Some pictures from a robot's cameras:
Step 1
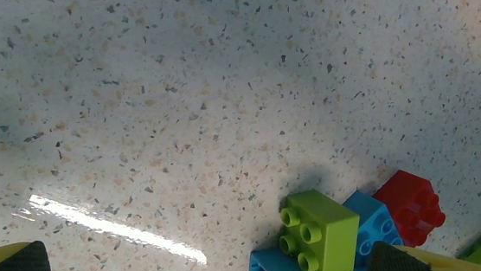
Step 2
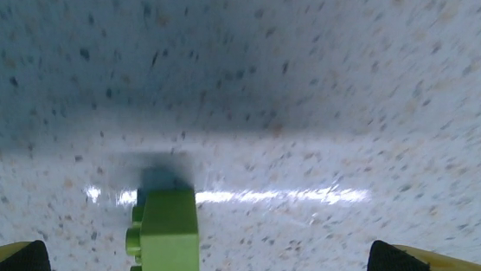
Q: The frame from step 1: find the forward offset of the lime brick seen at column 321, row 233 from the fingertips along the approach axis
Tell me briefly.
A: Close to 5.0 centimeters.
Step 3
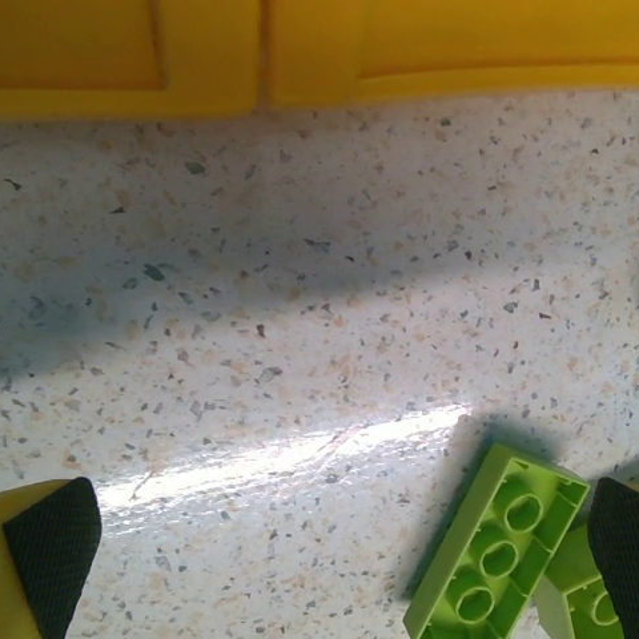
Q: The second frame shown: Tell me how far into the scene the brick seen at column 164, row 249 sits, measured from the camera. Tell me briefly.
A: 11.0 centimeters, roughly.
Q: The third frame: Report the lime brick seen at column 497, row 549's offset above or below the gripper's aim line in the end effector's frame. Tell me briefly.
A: It's 6.2 centimeters down.
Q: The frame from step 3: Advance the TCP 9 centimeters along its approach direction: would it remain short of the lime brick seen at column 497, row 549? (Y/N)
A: N
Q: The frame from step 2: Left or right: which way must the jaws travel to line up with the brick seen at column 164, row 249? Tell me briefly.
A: The answer is left.
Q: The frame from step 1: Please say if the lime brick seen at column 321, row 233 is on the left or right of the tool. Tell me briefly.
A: Right, as far as I can tell.
